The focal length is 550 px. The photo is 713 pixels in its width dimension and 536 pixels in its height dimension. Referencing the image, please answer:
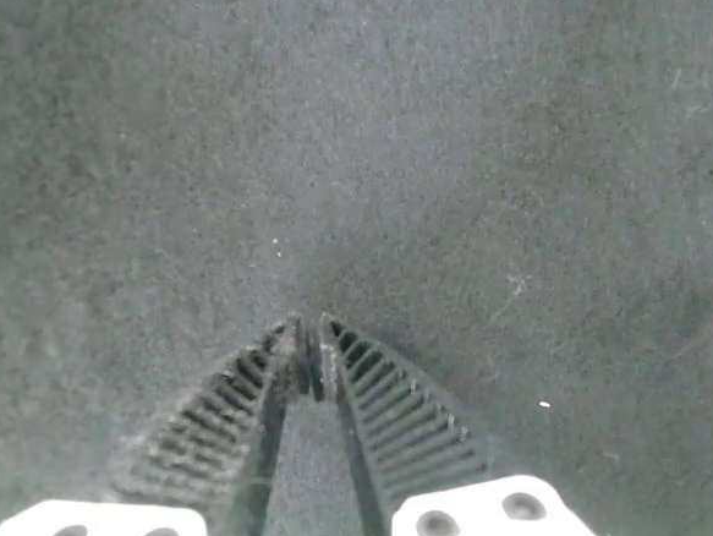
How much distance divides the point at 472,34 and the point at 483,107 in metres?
0.017

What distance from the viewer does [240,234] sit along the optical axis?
128mm

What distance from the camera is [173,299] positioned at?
0.128 metres

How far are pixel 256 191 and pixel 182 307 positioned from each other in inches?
1.25

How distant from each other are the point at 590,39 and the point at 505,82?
2.3 cm

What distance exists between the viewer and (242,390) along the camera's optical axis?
0.103 m

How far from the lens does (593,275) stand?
0.138 metres

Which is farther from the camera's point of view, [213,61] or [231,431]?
[213,61]

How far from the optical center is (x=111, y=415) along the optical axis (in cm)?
12.9

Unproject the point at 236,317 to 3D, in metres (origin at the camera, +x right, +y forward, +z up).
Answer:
(-0.028, 0.130, -0.012)

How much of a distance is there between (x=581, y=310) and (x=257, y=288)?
0.260 ft

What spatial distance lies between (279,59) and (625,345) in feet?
0.356

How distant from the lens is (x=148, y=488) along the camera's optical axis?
0.267 ft

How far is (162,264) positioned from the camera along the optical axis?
12.7 cm

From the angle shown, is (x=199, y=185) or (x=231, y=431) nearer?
(x=231, y=431)

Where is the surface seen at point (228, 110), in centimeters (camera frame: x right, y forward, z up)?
(-2.9, 12.6, 3.6)

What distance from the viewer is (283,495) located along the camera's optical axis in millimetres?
134

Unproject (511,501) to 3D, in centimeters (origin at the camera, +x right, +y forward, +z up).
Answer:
(2.2, 8.0, -3.3)

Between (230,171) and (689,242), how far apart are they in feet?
0.372

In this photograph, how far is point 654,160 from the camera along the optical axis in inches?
5.39

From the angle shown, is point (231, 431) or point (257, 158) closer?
point (231, 431)
